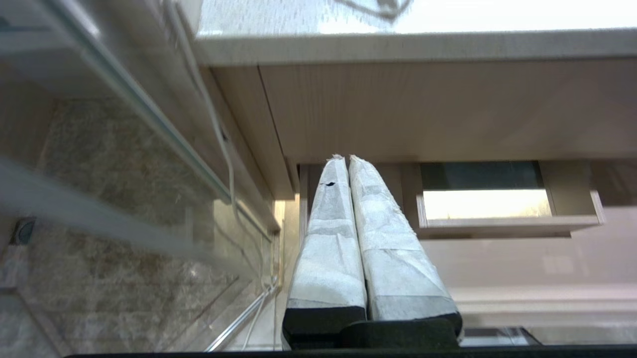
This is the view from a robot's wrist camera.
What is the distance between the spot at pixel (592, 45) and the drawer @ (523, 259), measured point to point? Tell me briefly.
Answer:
About 59.2 centimetres apart.
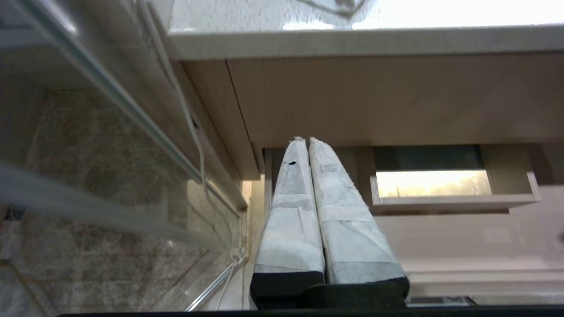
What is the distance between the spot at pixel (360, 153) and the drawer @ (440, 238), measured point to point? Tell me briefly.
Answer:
About 30.7 centimetres apart.
